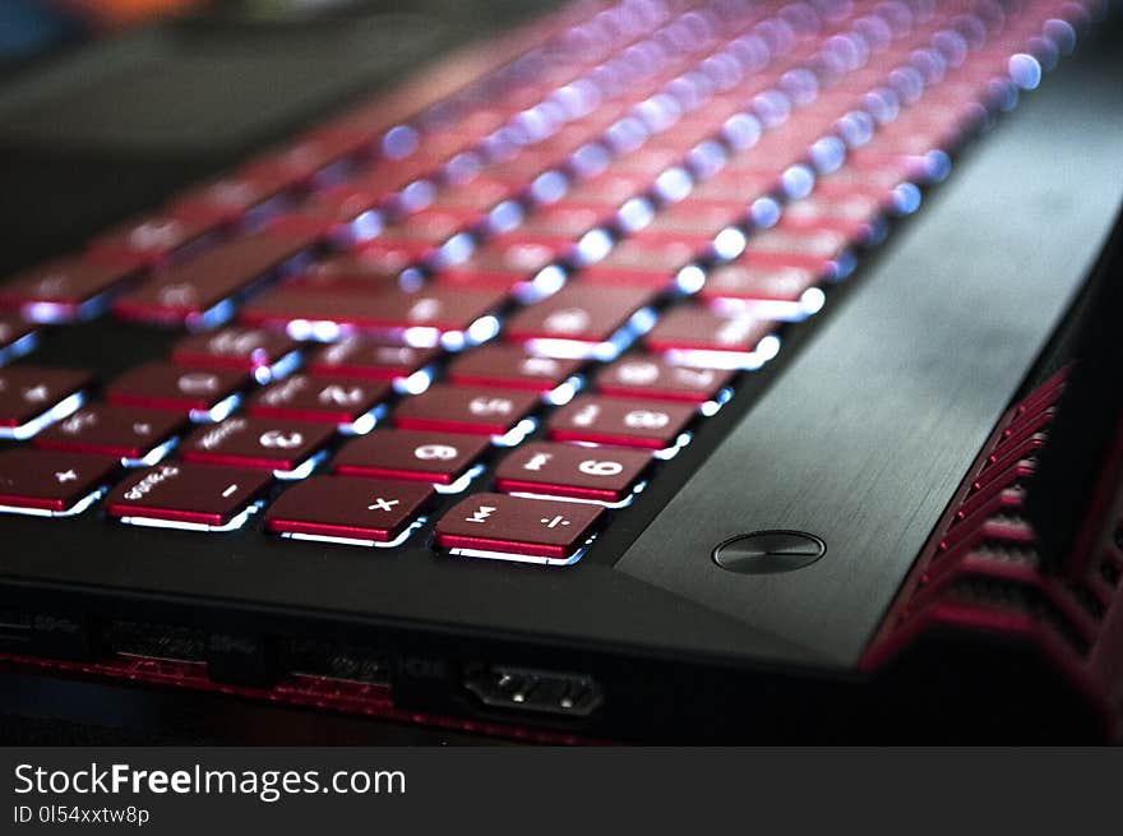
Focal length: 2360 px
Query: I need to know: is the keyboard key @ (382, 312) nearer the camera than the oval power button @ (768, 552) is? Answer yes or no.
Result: no
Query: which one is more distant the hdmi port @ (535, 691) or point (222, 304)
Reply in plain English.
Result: Between the hdmi port @ (535, 691) and point (222, 304), the object deeper in the scene is point (222, 304).
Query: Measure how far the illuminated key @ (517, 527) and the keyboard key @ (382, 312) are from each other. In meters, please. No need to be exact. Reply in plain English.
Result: The real-world distance between the illuminated key @ (517, 527) and the keyboard key @ (382, 312) is approximately 0.09 meters.
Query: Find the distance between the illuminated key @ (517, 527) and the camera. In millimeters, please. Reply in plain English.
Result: From where the picture was taken, the illuminated key @ (517, 527) is about 248 millimeters away.
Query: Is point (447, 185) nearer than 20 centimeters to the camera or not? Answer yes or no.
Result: no
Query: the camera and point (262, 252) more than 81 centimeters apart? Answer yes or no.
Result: no
